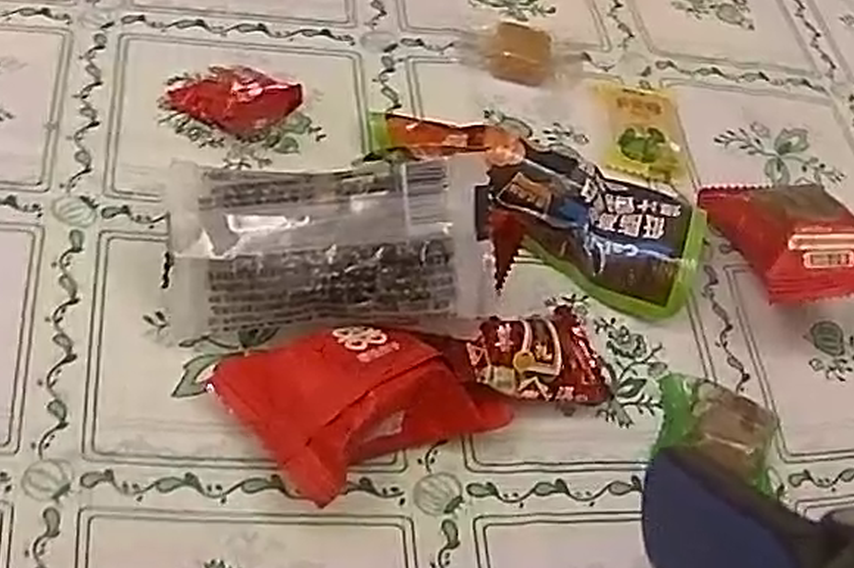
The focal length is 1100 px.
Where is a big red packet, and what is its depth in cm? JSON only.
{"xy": [348, 399], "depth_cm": 26.7}
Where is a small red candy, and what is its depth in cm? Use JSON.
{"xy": [231, 102], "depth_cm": 34.0}
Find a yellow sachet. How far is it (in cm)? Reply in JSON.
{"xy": [635, 133], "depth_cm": 36.9}
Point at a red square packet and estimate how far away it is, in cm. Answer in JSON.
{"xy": [803, 243], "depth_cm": 31.7}
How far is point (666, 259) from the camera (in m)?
0.323
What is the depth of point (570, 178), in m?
0.333
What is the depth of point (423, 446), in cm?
28.8
